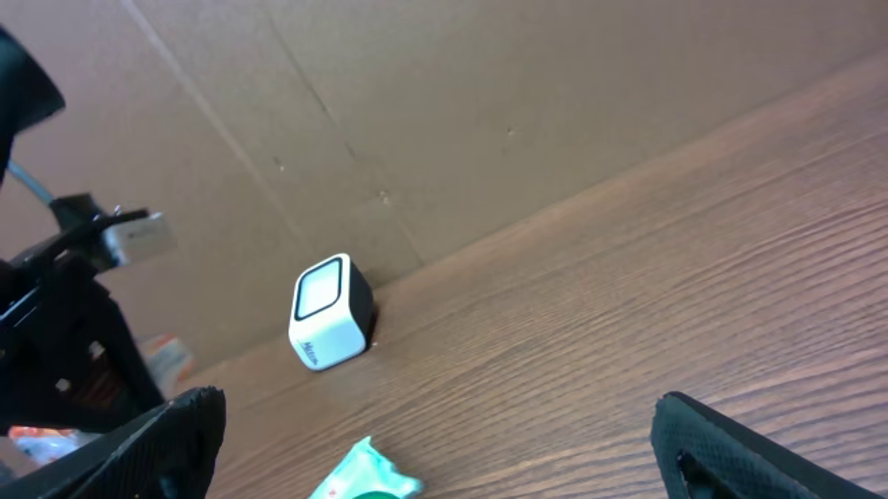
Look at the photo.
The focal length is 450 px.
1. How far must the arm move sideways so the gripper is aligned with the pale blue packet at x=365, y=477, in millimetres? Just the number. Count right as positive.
-54
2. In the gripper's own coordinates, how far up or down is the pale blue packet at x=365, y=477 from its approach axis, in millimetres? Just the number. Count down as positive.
208
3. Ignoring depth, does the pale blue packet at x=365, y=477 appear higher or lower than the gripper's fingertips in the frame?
lower
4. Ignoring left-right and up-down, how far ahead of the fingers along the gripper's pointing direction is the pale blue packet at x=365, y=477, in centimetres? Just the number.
14.8
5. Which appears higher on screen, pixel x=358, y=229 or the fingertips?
pixel x=358, y=229
